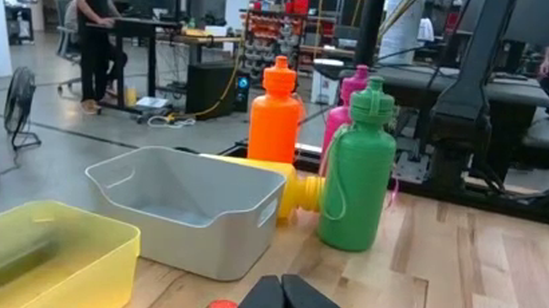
From one end to the other, the green plastic squeeze bottle is roughly 19.5 centimeters.
The photo places the grey plastic tub at a depth of 55.6 centimeters.
The green plastic squeeze bottle sits 46.7 centimeters from the camera.
A gripper closing on the green plastic squeeze bottle needs an opening of about 7.1 centimeters.
